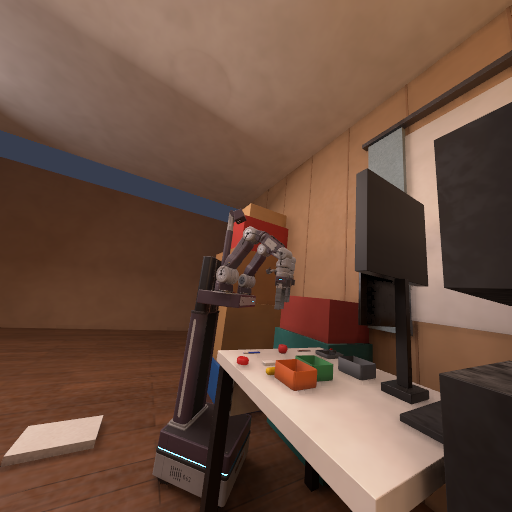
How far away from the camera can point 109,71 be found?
1874 millimetres

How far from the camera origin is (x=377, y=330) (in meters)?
1.517

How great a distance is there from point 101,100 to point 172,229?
2976 mm

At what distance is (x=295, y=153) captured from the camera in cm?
264.5

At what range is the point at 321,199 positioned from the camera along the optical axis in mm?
2338

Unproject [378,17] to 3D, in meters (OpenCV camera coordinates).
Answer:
(0.823, -1.603, 1.325)

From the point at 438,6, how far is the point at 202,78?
175.8cm

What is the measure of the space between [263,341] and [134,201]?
14.337ft

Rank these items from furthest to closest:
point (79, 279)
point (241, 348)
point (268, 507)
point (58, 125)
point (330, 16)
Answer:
point (79, 279)
point (58, 125)
point (241, 348)
point (330, 16)
point (268, 507)

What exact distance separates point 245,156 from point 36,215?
4.220 metres

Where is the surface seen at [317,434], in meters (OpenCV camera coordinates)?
(0.142, 0.412, 0.456)

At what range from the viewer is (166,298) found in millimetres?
4699

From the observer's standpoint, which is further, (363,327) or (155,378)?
(155,378)

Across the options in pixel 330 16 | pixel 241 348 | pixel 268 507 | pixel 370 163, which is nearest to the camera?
pixel 268 507

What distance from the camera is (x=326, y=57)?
1.573m

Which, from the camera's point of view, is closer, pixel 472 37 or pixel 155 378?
pixel 472 37

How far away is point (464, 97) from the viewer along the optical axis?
1324 mm

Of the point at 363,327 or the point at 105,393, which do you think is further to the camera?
the point at 105,393

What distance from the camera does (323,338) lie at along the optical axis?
1383 millimetres

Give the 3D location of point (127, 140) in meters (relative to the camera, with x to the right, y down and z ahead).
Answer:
(-1.807, -1.624, 2.772)

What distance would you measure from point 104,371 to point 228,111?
127.10 inches

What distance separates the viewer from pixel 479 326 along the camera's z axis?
1.064m

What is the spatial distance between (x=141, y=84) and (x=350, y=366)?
2.902 m
